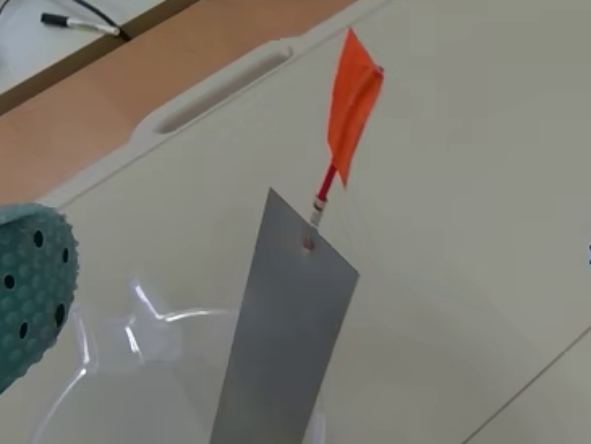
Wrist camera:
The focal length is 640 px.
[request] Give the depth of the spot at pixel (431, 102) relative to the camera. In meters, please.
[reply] 0.361 m
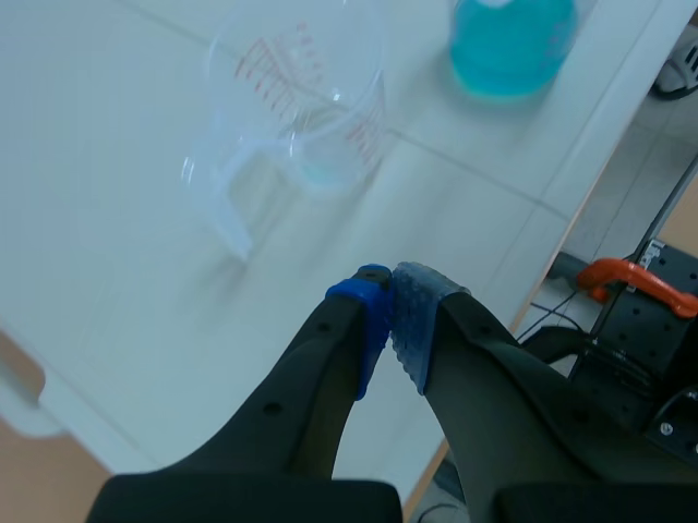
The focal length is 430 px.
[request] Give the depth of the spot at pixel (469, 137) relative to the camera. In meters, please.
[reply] 0.275 m
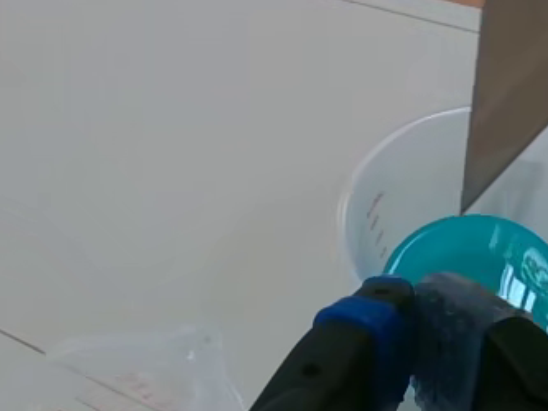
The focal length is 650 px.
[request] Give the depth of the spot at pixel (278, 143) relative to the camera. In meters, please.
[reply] 0.343 m
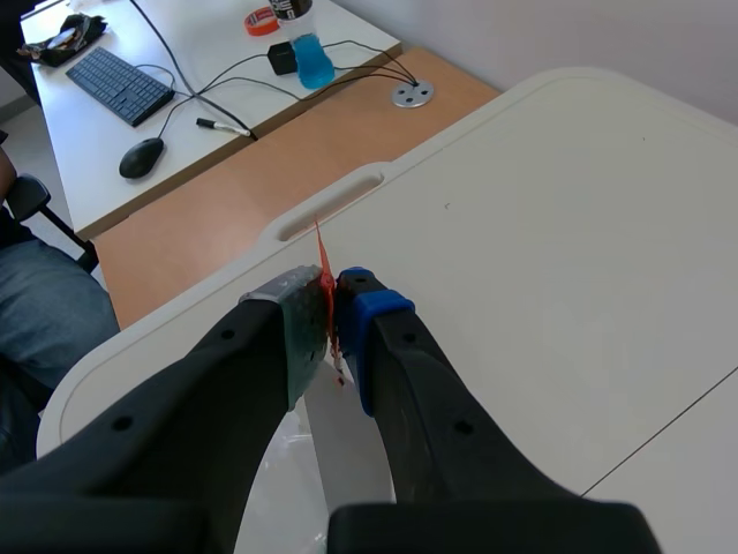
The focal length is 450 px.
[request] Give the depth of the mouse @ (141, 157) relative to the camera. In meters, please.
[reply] 0.820 m
